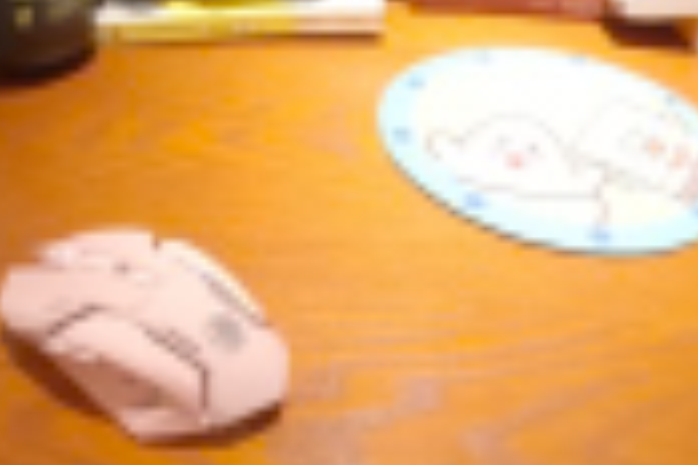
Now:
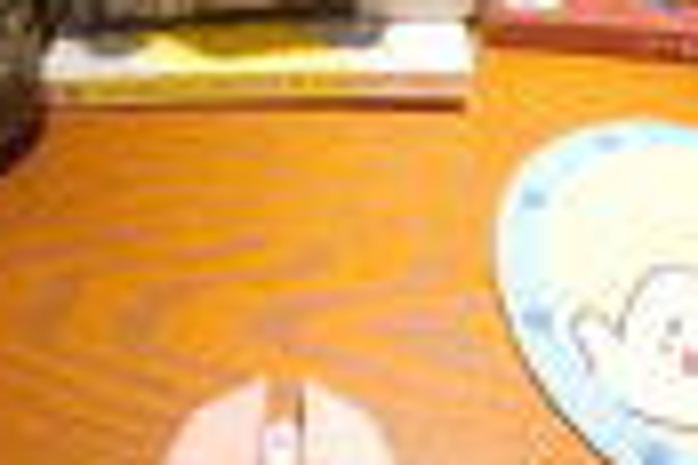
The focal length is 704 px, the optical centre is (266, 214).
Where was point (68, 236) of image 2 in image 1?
[106, 103]
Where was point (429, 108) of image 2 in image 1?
[355, 39]
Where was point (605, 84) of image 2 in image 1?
[496, 29]
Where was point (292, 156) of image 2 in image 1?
[257, 65]
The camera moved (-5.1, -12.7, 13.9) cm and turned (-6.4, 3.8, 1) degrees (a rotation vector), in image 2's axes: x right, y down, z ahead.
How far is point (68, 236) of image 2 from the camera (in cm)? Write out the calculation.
Same point in image 1: (106, 103)
Lens distortion: small
Without the rotation = (106, 103) rotated by (6.4, -3.8, -1) degrees = (49, 21)
Disparity in y = 21 − 236 = -215 px
Pixels from centre = 21 − 214 = -193 px
Depth = (focal length × move down − pixels from centre × move ahead) / disparity = (704 × (-12.7) − (-193) × 13.9) / (-215) = (-8940.8 − (-2682.7)) / (-215) = -6258.1 / (-215) = 29.1 cm
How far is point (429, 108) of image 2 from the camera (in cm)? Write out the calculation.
Same point in image 1: (355, 39)
Lens distortion: small
Without the rotation = (355, 39) rotated by (6.4, -3.8, -1) degrees = (306, -47)
Disparity in y = -47 − 108 = -155 px
Pixels from centre = -47 − 214 = -261 px
Depth = (focal length × move down − pixels from centre × move ahead) / disparity = (704 × (-12.7) − (-261) × 13.9) / (-155) = (-8940.8 − (-3627.9)) / (-155) = -5312.9 / (-155) = 34.3 cm
